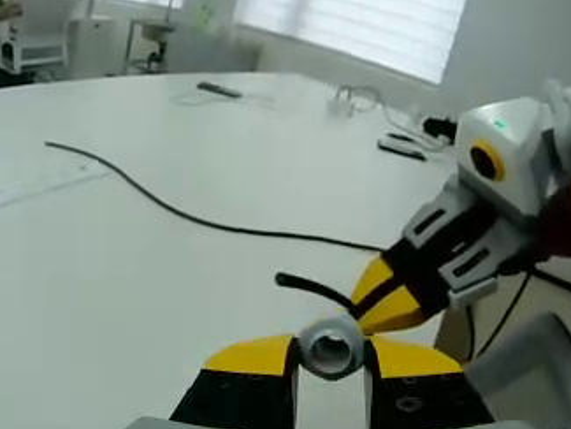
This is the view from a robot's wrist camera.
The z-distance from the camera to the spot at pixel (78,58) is 115 in.
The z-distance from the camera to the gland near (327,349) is 5 in.
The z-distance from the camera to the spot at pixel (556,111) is 6 in.
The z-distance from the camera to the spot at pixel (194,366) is 13 in.
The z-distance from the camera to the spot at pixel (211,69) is 69 in.
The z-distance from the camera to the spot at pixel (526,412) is 9 in.
